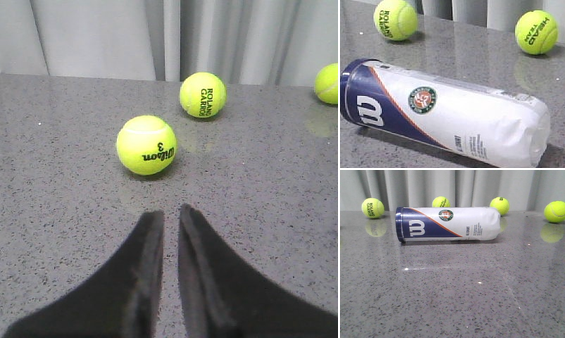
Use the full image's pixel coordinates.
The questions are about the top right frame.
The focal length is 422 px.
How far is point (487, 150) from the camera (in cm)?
39.1
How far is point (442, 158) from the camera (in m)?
0.439
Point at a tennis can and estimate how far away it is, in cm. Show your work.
Location: (444, 114)
Endpoints: (435, 146), (451, 79)
Size in pixels = √((451 − 435)² + (146 − 79)²) = 69 px
Physical size ≈ 6.9 cm
Distance = focal length × physical size ÷ size in pixels = 422 × 6.9 ÷ 69 = 42.2 cm
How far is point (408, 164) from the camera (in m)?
0.428
